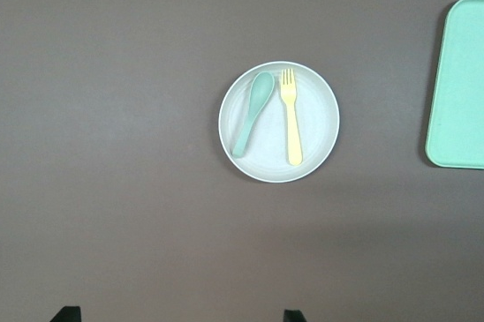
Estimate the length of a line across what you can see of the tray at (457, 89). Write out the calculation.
Actual size: about 25.9 cm
Edge pixels: (454, 3), (454, 168)
Apparent size = 168 - 3 = 165 px
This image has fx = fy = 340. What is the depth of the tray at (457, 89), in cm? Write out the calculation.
Depth = focal length * actual size / apparent size = 340 * 25.9 / 165 = 53.4 cm
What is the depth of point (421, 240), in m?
0.602
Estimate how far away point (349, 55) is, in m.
0.566
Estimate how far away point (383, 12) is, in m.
0.552
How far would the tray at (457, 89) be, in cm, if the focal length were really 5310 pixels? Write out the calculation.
Depth = focal length * actual size / apparent size = 5310 * 25.9 / 165 = 833.5 cm
